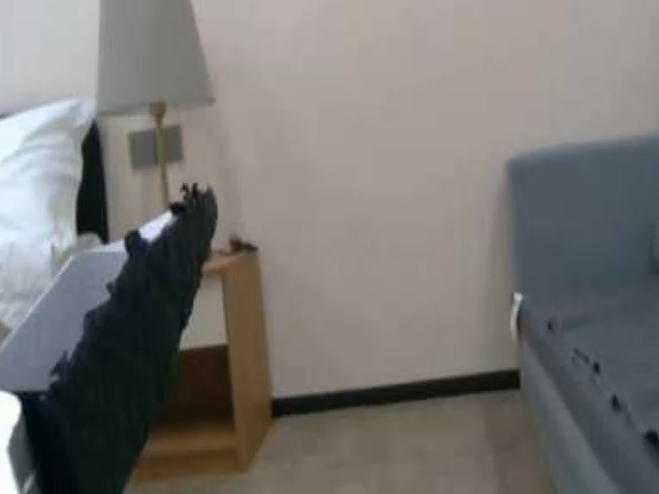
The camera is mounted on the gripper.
Input: Can you tell me which is farther away, pixel (256, 29) or pixel (203, 334)?
Output: Pixel (256, 29)
Input: Report the depth difference of pixel (317, 162) with respect to pixel (553, 413).
Output: About 2.6 ft
Input: Find the distance between pixel (236, 272) and the camera.
Output: About 5.5 ft
Input: Find the distance between pixel (326, 333) and the camera.
Output: About 6.1 ft
